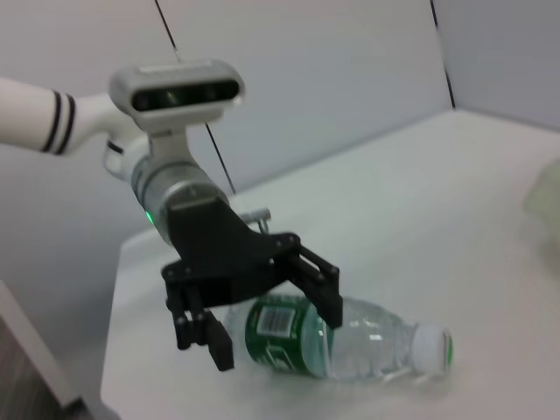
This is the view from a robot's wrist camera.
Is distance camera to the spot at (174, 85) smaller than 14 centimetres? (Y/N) N
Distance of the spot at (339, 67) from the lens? 85.1 centimetres
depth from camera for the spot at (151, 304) 62.0 centimetres
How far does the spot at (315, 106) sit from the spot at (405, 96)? 15.5 centimetres
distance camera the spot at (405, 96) 89.0 centimetres
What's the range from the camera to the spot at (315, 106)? 86.5 centimetres
